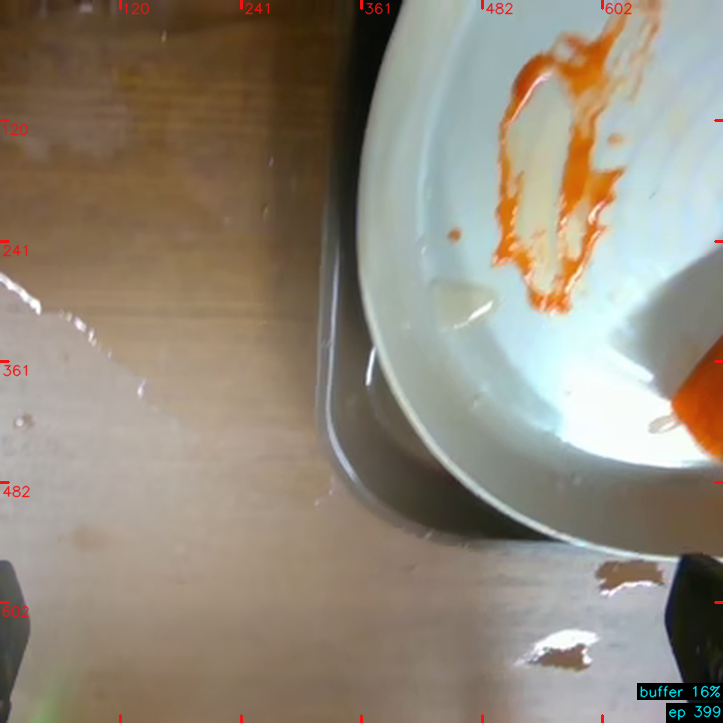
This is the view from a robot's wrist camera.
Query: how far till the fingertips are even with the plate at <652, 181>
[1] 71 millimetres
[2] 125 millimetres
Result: 1
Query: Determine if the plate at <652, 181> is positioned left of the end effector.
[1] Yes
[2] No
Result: 2
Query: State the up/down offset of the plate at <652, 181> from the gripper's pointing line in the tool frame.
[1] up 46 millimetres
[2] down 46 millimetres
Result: 1
